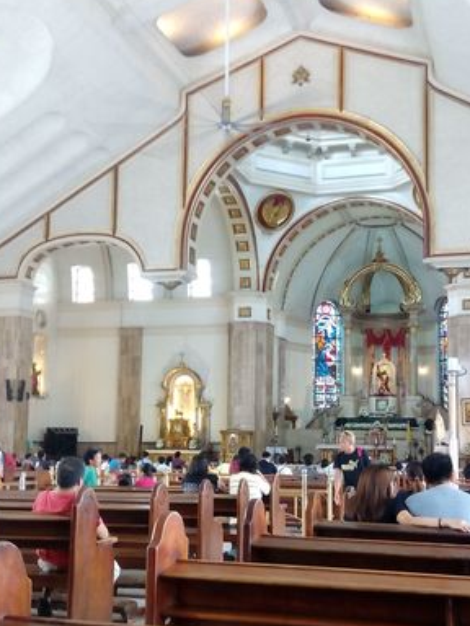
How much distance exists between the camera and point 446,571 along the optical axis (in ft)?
14.1

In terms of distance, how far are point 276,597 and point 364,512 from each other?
2.53 m

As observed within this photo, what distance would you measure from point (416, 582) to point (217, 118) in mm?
14387

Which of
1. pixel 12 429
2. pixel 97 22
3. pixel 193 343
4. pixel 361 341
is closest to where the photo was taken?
pixel 97 22

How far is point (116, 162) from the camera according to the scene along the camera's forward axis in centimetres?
1723

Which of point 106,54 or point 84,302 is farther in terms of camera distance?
point 84,302

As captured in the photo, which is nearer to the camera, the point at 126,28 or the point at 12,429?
the point at 126,28

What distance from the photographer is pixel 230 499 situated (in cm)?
723

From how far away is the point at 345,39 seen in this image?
15835 mm

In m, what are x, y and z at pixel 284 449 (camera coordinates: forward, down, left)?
(21.26, 3.39, -1.24)

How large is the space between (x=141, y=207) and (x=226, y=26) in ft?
12.5

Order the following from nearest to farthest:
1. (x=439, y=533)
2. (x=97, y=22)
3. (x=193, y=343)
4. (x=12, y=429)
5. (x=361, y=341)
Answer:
1. (x=439, y=533)
2. (x=97, y=22)
3. (x=12, y=429)
4. (x=193, y=343)
5. (x=361, y=341)

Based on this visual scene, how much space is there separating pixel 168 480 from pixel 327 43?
338 inches

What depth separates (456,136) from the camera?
1524 centimetres

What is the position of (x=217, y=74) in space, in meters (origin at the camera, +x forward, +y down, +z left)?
(16.71, -4.60, 0.33)

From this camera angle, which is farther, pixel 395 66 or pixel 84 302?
pixel 84 302

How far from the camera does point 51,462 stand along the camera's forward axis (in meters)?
17.7

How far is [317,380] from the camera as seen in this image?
25.8 meters

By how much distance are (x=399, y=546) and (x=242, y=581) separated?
144 cm

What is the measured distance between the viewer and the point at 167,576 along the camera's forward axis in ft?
11.0

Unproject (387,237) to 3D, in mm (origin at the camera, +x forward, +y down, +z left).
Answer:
(25817, -2281, -4598)

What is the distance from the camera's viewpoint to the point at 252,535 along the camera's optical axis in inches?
184

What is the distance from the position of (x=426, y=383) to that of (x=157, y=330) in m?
8.89
